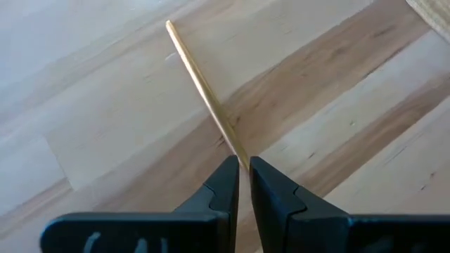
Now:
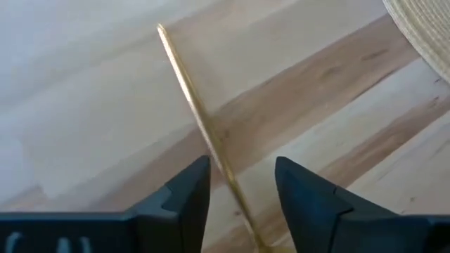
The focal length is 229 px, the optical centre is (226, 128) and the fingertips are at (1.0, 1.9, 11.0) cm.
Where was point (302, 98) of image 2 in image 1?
[311, 80]
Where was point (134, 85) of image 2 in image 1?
[146, 80]
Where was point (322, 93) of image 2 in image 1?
[331, 73]
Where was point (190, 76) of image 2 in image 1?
[198, 67]
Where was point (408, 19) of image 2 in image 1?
out of view
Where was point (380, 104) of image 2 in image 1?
[392, 80]
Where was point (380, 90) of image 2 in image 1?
[392, 65]
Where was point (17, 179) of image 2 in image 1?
[46, 174]
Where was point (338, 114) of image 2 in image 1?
[349, 93]
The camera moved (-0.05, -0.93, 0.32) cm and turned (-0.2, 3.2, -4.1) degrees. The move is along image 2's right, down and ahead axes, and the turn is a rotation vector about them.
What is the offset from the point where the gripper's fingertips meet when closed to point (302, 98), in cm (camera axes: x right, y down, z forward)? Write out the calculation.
Match in image 1: (311, 80)
Lens distortion: small
Without the rotation = (311, 80) rotated by (0.2, -3.2, 4.1) degrees = (300, 86)
Parallax in y = 86 - 98 = -12 px
Pixels from centre = 86 - 128 = -42 px
Depth = (focal length * move down - pixels from centre * move ahead) / parallax = (229 * (-0.93) - (-42) * 0.32) / (-12) = (-212.97 - (-13.44)) / (-12) = -199.53 / (-12) = 16.6 cm
Right of the camera = (x - centre x) * depth / focal length = (302 - 226) * 16.6 / 229 = 5.5 cm
Down from the camera = (y - centre y) * depth / focal length = (98 - 128) * 16.6 / 229 = -2.2 cm
Offset = (right, down, depth) - fingertips = (5.5, -2.2, 16.6) - (1.0, 1.9, 11.0) = (4.5, -4.1, 5.6) cm
Would the fingertips close on that exact spot? no
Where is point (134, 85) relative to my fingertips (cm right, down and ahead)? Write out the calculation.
Match in image 1: (146, 80)
Lens distortion: small
Without the rotation = (146, 80) rotated by (0.2, -3.2, 4.1) degrees = (135, 72)
Parallax in y = 72 - 85 = -13 px
Pixels from centre = 72 - 128 = -56 px
Depth = (focal length * move down - pixels from centre * move ahead) / parallax = (229 * (-0.93) - (-56) * 0.32) / (-13) = (-212.97 - (-17.92)) / (-13) = -195.05 / (-13) = 15.0 cm
Right of the camera = (x - centre x) * depth / focal length = (134 - 226) * 15.0 / 229 = -6.0 cm
Down from the camera = (y - centre y) * depth / focal length = (85 - 128) * 15.0 / 229 = -2.8 cm
Offset = (right, down, depth) - fingertips = (-6.0, -2.8, 15.0) - (1.0, 1.9, 11.0) = (-7.0, -4.7, 4.0) cm
Would the fingertips close on that exact spot? no
